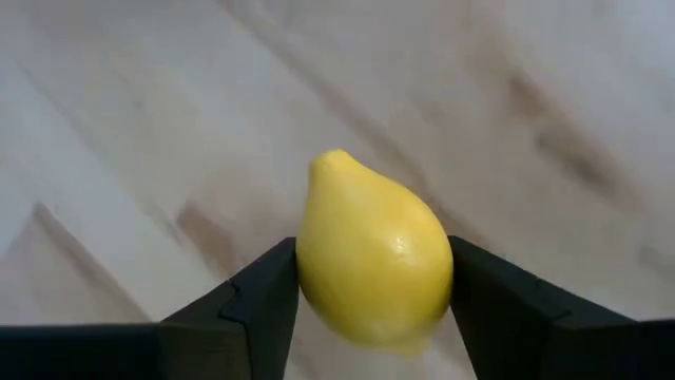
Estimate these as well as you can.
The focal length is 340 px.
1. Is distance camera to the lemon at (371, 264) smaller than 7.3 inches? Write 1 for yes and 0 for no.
1
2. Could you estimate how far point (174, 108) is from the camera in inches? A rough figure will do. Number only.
6
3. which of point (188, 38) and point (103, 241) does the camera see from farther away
point (103, 241)
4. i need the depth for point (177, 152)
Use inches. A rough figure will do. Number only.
6
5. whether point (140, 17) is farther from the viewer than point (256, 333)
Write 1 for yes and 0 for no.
1
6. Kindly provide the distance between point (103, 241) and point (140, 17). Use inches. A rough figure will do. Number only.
4
